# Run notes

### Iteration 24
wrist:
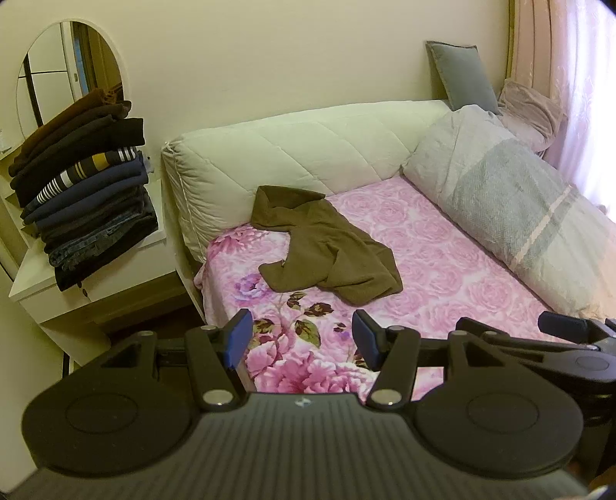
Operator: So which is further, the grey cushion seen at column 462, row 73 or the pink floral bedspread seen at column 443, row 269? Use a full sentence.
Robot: In this photo, of the grey cushion seen at column 462, row 73 and the pink floral bedspread seen at column 443, row 269, the more distant one is the grey cushion.
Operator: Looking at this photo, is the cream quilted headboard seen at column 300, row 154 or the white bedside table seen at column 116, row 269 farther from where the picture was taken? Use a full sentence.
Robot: For the cream quilted headboard seen at column 300, row 154 versus the white bedside table seen at column 116, row 269, the deeper object is the cream quilted headboard.

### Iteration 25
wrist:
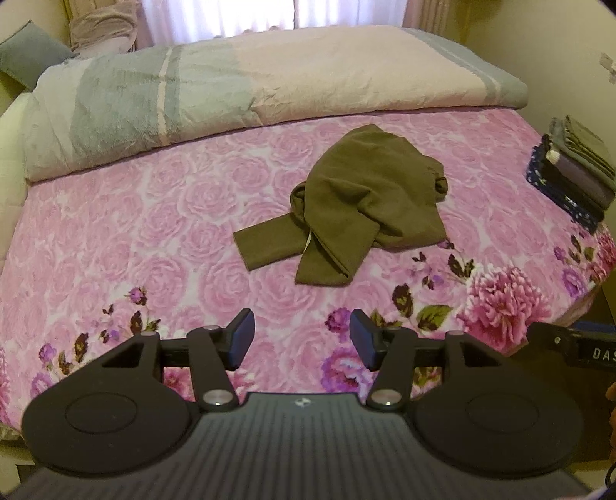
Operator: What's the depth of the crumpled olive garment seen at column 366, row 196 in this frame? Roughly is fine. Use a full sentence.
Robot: From where the picture was taken, the crumpled olive garment seen at column 366, row 196 is about 56 cm away.
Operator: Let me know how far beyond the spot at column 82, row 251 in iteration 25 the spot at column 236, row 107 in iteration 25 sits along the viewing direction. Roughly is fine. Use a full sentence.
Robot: Depth-wise, the spot at column 236, row 107 in iteration 25 exceeds the spot at column 82, row 251 in iteration 25 by 16 cm.
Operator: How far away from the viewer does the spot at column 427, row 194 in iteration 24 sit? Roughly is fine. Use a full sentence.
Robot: Relative to the camera, the spot at column 427, row 194 in iteration 24 sits at a depth of 90 cm.
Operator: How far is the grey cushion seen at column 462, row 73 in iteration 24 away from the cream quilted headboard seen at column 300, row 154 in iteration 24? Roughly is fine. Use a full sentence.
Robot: A string stretched from the grey cushion seen at column 462, row 73 in iteration 24 to the cream quilted headboard seen at column 300, row 154 in iteration 24 would measure 89 cm.
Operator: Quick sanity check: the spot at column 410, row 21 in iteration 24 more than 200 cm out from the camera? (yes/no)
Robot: no
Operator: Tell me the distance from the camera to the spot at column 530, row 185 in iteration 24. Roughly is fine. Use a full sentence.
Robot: Looking through the camera, the spot at column 530, row 185 in iteration 24 is about 72 cm away.
